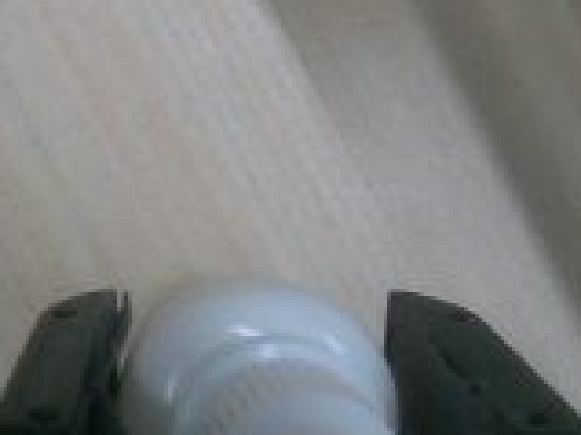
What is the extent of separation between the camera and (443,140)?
140 mm

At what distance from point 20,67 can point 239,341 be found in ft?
0.222

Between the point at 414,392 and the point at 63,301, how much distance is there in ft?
0.194

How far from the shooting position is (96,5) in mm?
129

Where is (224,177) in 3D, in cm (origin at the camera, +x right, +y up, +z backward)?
(-1.1, 0.6, -13.2)

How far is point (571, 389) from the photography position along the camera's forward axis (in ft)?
0.468

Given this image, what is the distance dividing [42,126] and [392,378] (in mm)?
68

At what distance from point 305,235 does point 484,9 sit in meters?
0.048

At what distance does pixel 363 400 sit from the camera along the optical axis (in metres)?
0.079

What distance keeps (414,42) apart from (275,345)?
0.241 ft

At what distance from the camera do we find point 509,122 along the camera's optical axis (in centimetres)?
14.2

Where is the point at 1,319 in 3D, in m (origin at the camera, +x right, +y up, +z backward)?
(-0.047, -0.016, -0.124)

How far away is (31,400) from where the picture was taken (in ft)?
0.239

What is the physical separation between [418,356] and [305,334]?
15mm

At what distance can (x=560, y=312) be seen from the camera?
0.143m

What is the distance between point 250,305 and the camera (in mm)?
89

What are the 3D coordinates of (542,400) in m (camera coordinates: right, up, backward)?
(0.024, -0.018, -0.080)

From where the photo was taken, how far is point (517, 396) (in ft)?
0.262
